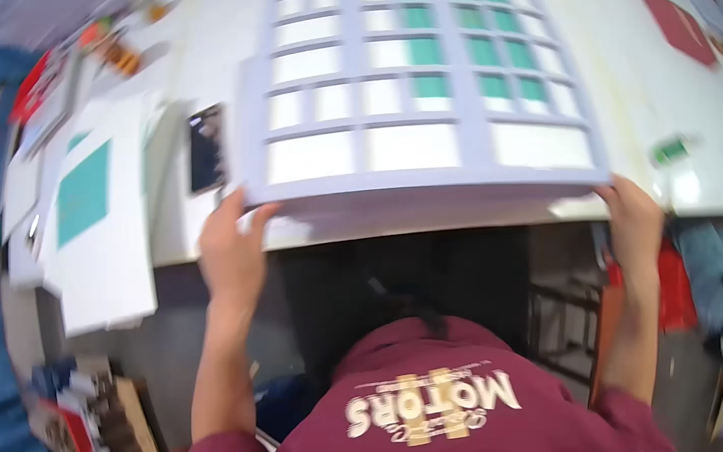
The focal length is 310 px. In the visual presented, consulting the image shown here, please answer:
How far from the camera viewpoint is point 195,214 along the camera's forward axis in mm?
484

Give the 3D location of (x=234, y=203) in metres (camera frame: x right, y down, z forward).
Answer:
(-0.134, -0.026, 0.311)

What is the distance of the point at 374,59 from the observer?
0.338 m

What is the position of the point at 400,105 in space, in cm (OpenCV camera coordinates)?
(4.2, -13.3, 32.2)

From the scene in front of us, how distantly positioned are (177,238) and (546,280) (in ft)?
3.973

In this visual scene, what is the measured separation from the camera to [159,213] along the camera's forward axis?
48.4 centimetres

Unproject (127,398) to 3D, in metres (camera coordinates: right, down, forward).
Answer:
(-1.326, 0.924, 1.172)

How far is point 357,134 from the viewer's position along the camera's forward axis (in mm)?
323

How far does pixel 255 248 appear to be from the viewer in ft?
0.996

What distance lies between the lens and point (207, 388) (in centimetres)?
28.9

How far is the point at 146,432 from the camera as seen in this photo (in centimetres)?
114.6

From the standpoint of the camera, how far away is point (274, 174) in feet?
1.108

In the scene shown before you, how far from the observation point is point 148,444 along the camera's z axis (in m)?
1.132
